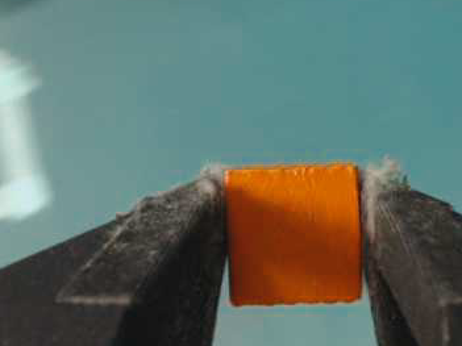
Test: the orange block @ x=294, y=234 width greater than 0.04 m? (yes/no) no
